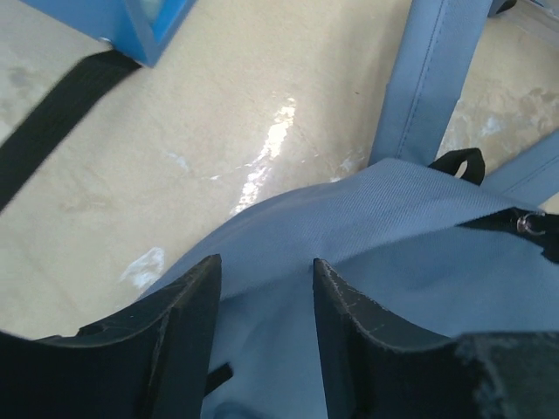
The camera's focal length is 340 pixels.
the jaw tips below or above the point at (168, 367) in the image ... above
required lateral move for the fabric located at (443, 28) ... right
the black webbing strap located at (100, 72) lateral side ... left
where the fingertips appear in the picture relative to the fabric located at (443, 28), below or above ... below
